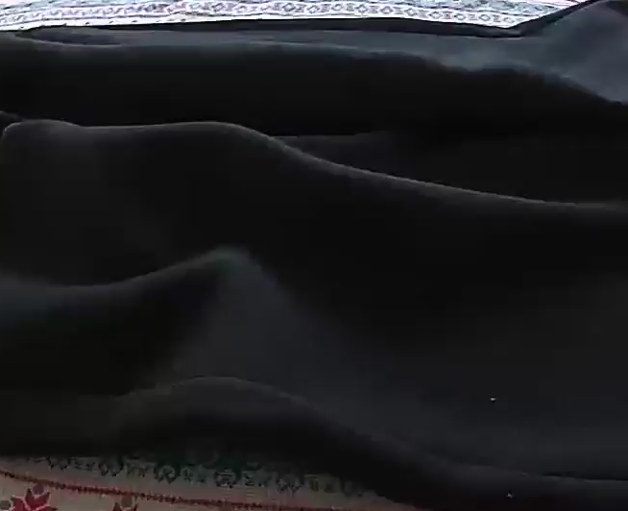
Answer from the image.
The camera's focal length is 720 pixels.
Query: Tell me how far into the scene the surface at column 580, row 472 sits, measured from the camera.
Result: It's roughly 17.7 cm from the lens.
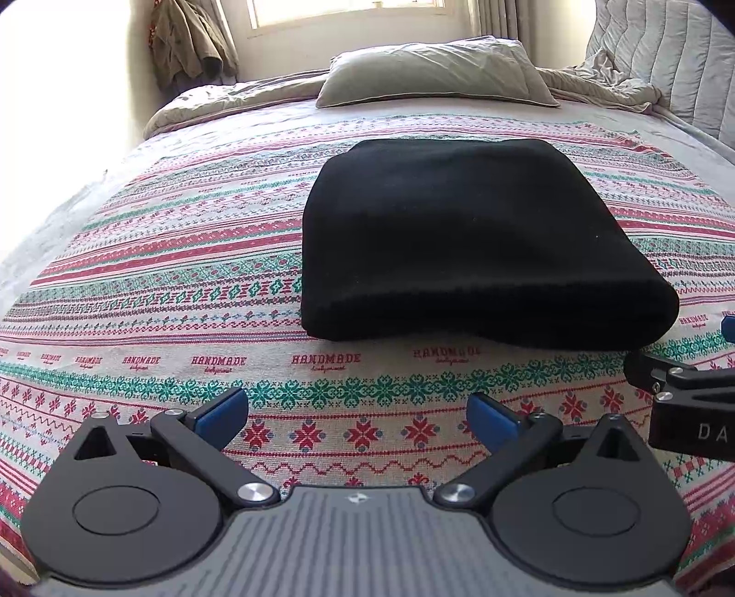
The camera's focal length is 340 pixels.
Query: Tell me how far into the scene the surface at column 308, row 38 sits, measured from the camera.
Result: It's roughly 179.8 cm from the lens.
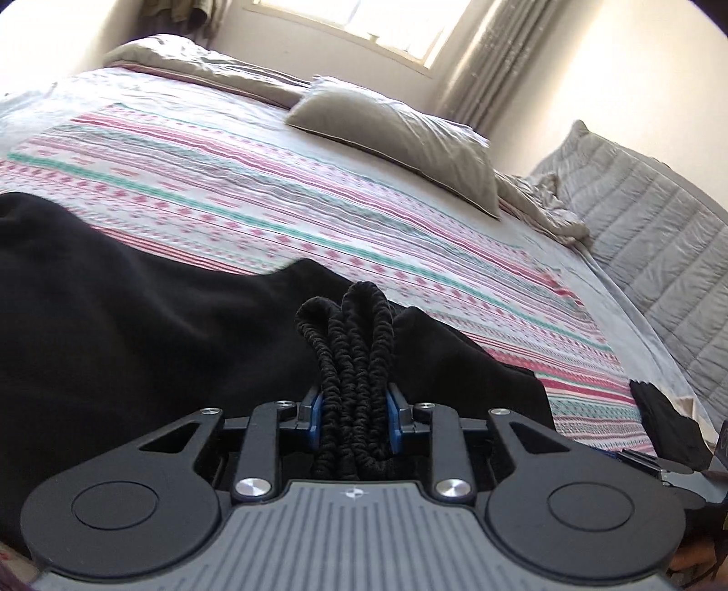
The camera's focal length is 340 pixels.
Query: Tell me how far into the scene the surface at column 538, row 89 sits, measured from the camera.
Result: It's roughly 180.3 cm from the lens.
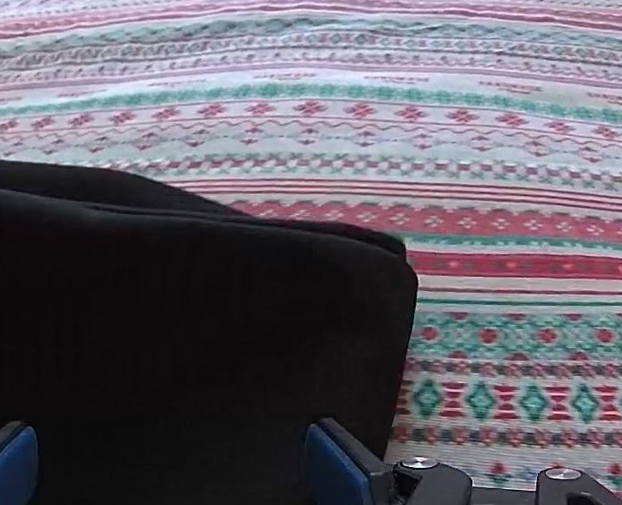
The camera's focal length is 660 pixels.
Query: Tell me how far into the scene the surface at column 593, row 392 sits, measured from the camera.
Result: It's roughly 20.2 cm from the lens.
